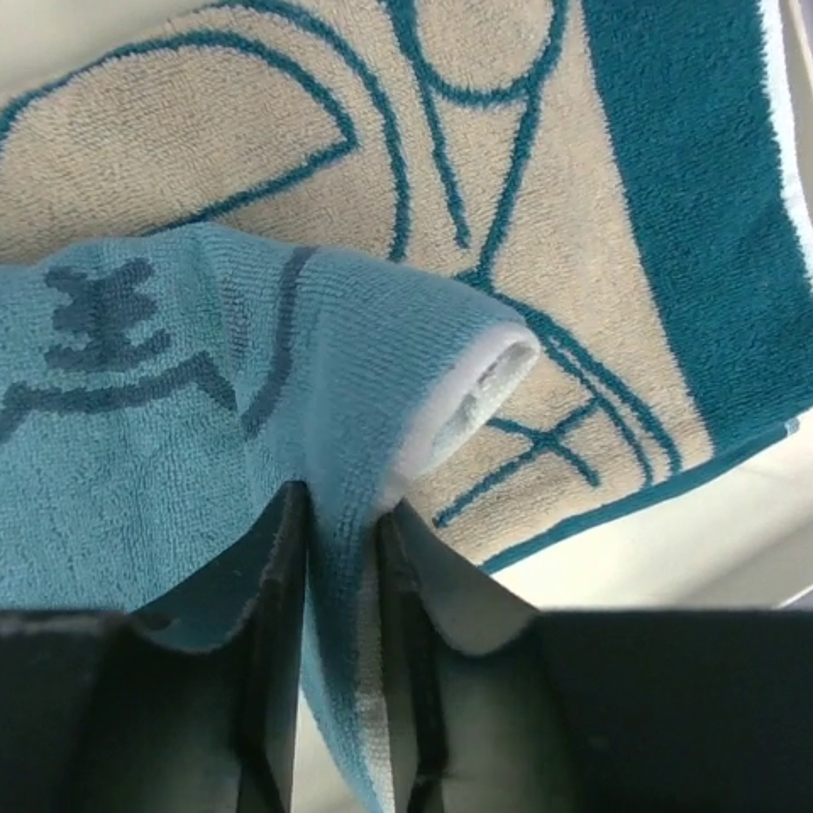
How far in front of the tool tip does the light blue towel @ (56,432) sit along the gripper's pointing direction, ignoring sideways offset (centimetres)? Answer in JSON.
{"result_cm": 2.2}
What's the horizontal offset of the light blue towel @ (56,432) from the tool tip in this view (centimetres)? Answer in JSON. Positive means right.
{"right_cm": -7.1}
